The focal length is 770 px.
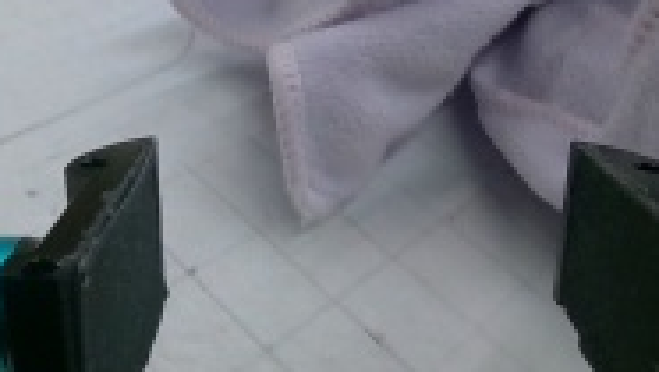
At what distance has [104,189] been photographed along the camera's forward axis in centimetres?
8.4

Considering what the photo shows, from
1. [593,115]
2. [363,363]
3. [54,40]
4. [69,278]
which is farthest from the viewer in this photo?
[54,40]

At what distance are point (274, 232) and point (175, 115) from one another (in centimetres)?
4.5

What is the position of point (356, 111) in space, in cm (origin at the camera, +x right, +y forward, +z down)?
(0.6, 17.6, -1.7)

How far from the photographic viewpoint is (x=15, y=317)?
6.9 cm

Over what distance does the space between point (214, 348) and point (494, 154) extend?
10.1 centimetres

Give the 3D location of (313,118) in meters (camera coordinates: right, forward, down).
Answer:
(-0.004, 0.171, -0.015)

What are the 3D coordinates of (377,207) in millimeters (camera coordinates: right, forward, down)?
(11, 188, 5)

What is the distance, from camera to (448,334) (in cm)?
16.4

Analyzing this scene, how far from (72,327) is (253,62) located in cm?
15.8

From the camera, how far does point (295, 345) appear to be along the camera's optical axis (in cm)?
15.4

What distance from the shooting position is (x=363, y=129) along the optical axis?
0.579 ft

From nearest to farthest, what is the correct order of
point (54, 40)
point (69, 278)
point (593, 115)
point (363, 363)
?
point (69, 278)
point (363, 363)
point (593, 115)
point (54, 40)

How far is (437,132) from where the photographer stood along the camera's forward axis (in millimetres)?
213

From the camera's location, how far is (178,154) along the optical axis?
0.186m

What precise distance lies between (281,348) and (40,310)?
0.289 feet

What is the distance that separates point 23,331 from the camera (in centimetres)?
6.9

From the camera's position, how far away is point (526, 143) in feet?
0.619

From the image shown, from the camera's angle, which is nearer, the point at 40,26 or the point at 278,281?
the point at 278,281

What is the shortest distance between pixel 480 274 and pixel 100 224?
0.388 ft

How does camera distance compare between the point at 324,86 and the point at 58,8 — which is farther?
the point at 58,8

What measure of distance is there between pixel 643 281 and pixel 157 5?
180mm

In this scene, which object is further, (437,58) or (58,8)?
(58,8)
